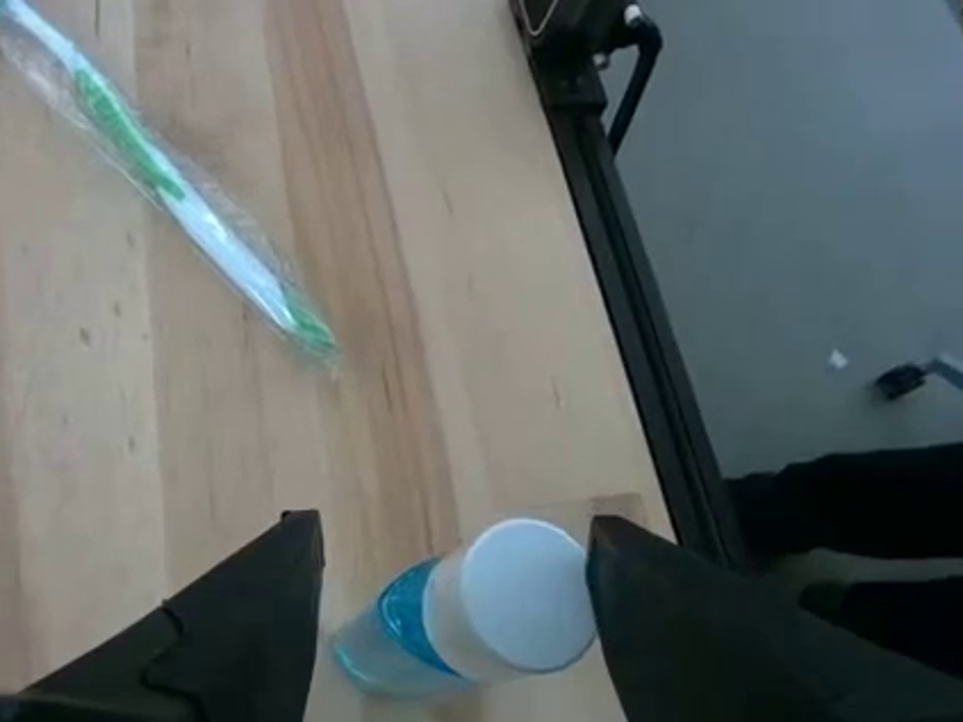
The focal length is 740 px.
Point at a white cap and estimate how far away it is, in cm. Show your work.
Position in the image: (511, 618)
Edges: (496, 524), (517, 675)
Size in the image = √((517 - 496)² + (675 - 524)²) = 152 px
True size ≈ 2.2 cm
Distance = focal length · true size / size in the image = 740 · 2.2 / 152 = 10.7 cm
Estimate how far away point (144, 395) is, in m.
0.204
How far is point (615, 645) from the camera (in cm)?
9.7
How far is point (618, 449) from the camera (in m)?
0.226
